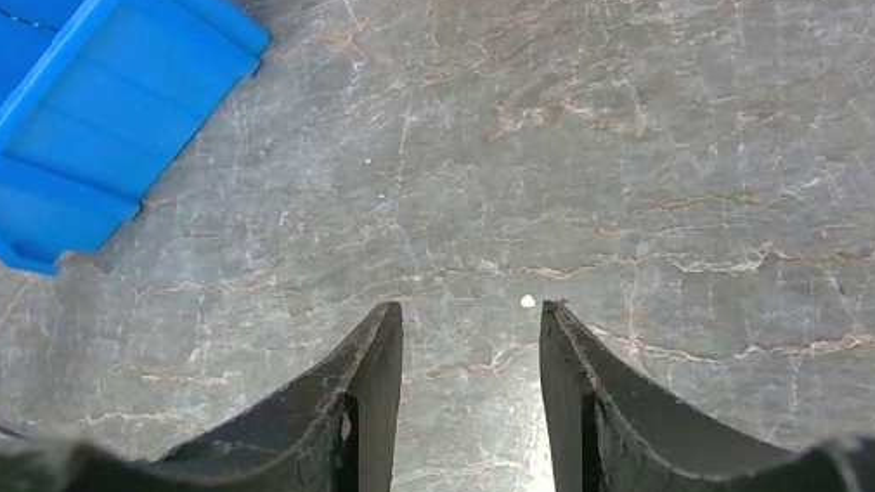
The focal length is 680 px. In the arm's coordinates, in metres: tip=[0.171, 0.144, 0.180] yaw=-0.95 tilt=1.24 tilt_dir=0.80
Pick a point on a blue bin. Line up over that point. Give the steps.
Blue bin: at (75, 87)
Going straight down, the gripper lands at: (651, 389)
Gap right in the picture ≈ -0.301 m
Gap up in the picture ≈ 0.184 m
Picture right, in the arm's axes = (cos(yaw), sin(yaw)) = (cos(-0.95), sin(-0.95)) = (0.582, -0.813)
Picture up, in the arm's axes = (-sin(yaw), cos(yaw)) = (0.813, 0.582)
Move = gap right * picture right + gap up * picture up = -0.301 * (0.582, -0.813) + 0.184 * (0.813, 0.582) = (-0.026, 0.352) m
New position = tip + move = (0.171, 0.144) + (-0.026, 0.352) = (0.145, 0.496) m
Distance to move = sqrt((-0.026)^2 + 0.352^2) = 0.353 m
Lined up before the move (within 0.02 m)? 0.353 >= 0.02, so no
